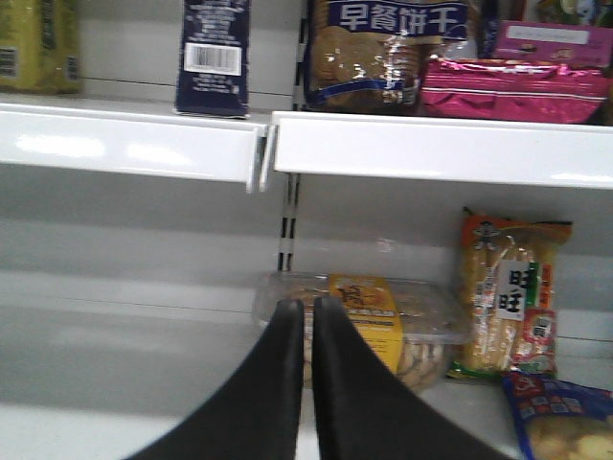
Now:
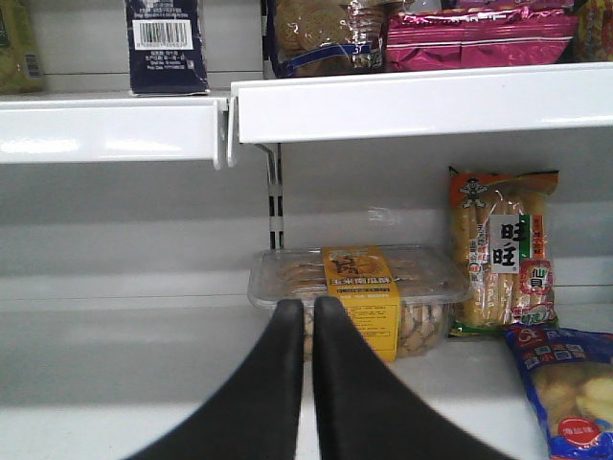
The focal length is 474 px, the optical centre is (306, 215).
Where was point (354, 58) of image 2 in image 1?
[385, 94]
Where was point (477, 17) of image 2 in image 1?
[515, 70]
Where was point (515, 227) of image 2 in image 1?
[524, 274]
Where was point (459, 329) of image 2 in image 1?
[457, 370]
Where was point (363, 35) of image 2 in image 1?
[397, 73]
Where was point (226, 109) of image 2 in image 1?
[264, 136]
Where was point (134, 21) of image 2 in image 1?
[187, 44]
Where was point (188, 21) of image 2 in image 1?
[239, 49]
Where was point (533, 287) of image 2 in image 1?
[535, 336]
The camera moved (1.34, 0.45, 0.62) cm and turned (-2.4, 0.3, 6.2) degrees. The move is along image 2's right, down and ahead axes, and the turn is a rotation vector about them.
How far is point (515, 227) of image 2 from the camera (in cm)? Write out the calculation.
Same point in image 1: (524, 274)
Lens distortion: small
With the camera's turn undone = (524, 274) rotated by (2.4, -0.3, -6.2) degrees = (524, 230)
Shift in x = 524 - 515 = 9 px, too small to triangulate
Estimated depth ~ 56.0 cm
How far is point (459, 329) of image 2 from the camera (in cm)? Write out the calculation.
Same point in image 1: (457, 370)
Lens distortion: small
With the camera's turn undone = (457, 370) rotated by (2.4, -0.3, -6.2) degrees = (467, 331)
Shift in x = 467 - 459 = 8 px, too small to triangulate
Estimated depth ~ 56.1 cm
